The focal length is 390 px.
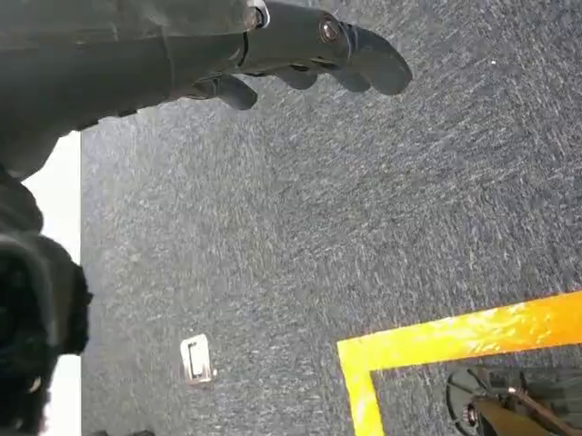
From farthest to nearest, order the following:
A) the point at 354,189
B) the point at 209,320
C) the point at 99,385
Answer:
1. the point at 99,385
2. the point at 209,320
3. the point at 354,189

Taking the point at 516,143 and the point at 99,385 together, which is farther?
the point at 99,385

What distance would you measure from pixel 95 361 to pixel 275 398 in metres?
0.948

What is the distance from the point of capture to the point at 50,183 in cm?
174.3

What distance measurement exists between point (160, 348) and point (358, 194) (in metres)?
0.793

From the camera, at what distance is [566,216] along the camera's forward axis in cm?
47.3

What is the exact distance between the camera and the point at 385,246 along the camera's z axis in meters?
0.667

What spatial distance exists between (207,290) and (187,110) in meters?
0.545

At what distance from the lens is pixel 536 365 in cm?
48.1

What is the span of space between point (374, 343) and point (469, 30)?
1.757 feet

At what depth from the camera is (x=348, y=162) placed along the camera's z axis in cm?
74.1

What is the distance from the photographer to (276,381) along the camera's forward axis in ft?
2.715

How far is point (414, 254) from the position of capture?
626 millimetres

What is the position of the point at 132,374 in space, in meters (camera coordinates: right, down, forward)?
(-0.503, 0.500, 1.263)

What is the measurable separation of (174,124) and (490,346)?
106.7 centimetres

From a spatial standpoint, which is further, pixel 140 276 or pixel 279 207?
pixel 140 276

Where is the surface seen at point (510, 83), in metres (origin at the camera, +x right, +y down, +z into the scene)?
(0.315, -0.194, 0.538)

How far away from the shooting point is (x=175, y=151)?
48.01 inches

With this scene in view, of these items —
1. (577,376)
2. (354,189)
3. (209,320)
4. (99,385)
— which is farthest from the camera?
(99,385)

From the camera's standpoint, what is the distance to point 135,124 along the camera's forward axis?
4.711ft

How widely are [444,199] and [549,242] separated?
160mm

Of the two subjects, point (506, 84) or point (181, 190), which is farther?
point (181, 190)

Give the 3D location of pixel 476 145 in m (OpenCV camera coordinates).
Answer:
(0.277, -0.108, 0.565)
